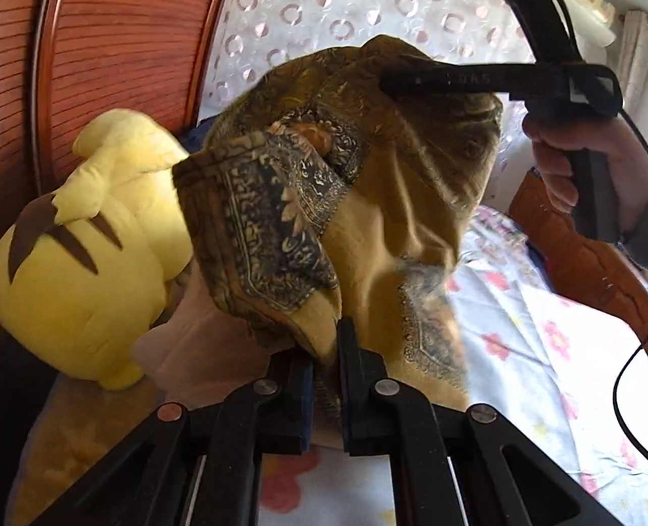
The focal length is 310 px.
<question>Locate the yellow plush toy and estimate the distance from the camera (cm). Answer in JSON.</question>
<answer>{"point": [83, 265], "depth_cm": 24.4}</answer>
<question>What's the camera depth reading for the spot at pixel 84,353, in cm? Answer in JSON.</question>
<answer>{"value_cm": 24.0}</answer>
<question>Give the depth of the floral bedspread at 562,365 relative to the camera. In cm, please. Answer in JSON.</question>
<answer>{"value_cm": 25.2}</answer>
<question>Which object, the spot at pixel 509,218 or the spot at pixel 112,444, has more distance to the camera? Answer in JSON.</question>
<answer>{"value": "spot at pixel 509,218"}</answer>
